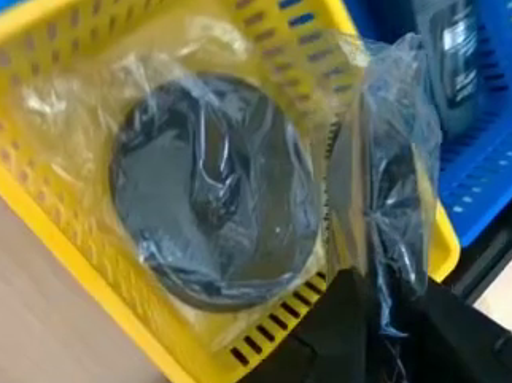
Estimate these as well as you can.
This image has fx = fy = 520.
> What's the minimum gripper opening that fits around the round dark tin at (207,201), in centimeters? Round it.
7 cm
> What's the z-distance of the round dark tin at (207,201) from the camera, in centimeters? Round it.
19 cm
